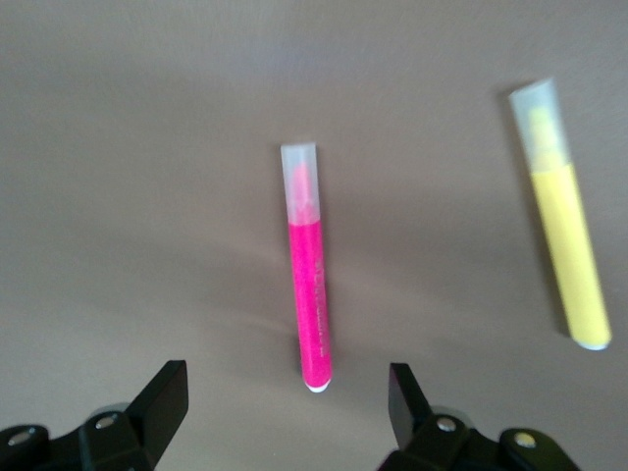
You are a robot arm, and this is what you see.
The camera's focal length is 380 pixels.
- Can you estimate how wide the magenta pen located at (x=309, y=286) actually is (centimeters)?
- A grasp on the magenta pen located at (x=309, y=286) requires a jaw opening of about 1.7 cm.
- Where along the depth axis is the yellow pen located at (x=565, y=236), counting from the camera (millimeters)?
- The yellow pen located at (x=565, y=236) is at a depth of 170 mm.
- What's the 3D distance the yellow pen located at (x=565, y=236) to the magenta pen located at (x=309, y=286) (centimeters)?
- The distance from the yellow pen located at (x=565, y=236) to the magenta pen located at (x=309, y=286) is 11.9 cm.
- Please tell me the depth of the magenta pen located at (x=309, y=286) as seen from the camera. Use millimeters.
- Relative to the camera, the magenta pen located at (x=309, y=286) sits at a depth of 186 mm.
